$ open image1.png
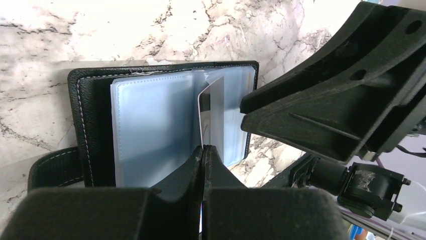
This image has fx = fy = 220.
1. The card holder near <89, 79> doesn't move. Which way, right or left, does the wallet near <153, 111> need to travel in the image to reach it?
Left.
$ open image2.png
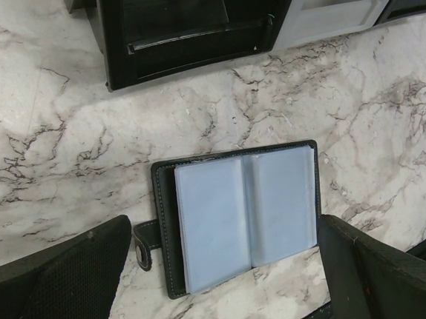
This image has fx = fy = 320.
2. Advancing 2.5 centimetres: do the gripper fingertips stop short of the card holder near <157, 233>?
Yes.
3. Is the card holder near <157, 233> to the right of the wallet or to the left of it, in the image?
Left.
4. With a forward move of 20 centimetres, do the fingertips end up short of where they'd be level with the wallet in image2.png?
No.
